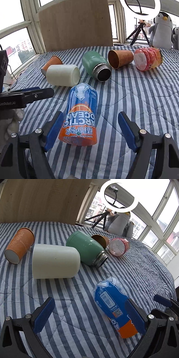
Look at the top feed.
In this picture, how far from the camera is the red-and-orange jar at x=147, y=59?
24.8 cm.
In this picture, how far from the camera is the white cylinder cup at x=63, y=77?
26.7 cm.
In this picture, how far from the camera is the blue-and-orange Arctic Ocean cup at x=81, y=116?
12.2 cm.
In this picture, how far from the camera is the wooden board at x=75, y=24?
51.8 cm.
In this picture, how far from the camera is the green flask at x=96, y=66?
26.2 cm.
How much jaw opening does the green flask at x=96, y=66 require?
7.2 cm.
